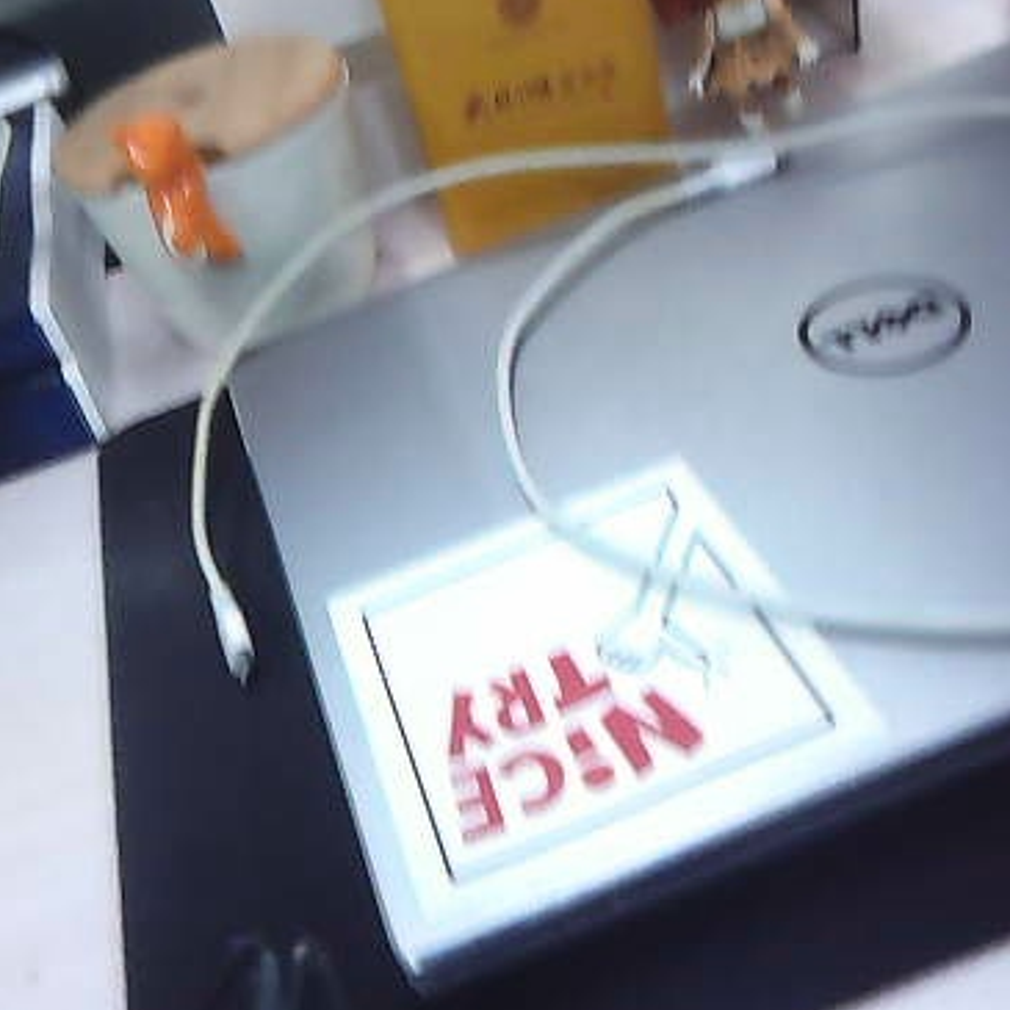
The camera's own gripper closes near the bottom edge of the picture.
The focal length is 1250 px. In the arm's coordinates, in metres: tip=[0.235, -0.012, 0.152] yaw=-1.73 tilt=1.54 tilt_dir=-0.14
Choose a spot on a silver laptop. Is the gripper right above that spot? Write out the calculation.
Silver laptop: at (809, 535)
Going straight down, the gripper lands: below the image
Error right in the image ≈ 0.065 m
Error up in the image ≈ 0.165 m
Image right, in the arm's axes = (cos(yaw), sin(yaw)) = (cos(-1.73), sin(-1.73)) = (-0.159, -0.987)
Image up, in the arm's axes = (-sin(yaw), cos(yaw)) = (0.987, -0.159)
Move = error right × image right + error up × image up = 0.065 × (-0.159, -0.987) + 0.165 × (0.987, -0.159) = (0.153, -0.090) m
Goal = tip + move = (0.235, -0.012) + (0.153, -0.090) = (0.388, -0.102) m
Distance to move = √(0.153² + (-0.090)²) = 0.178 m
Lined up (within 0.02 m)? 0.178 ≥ 0.02, so no
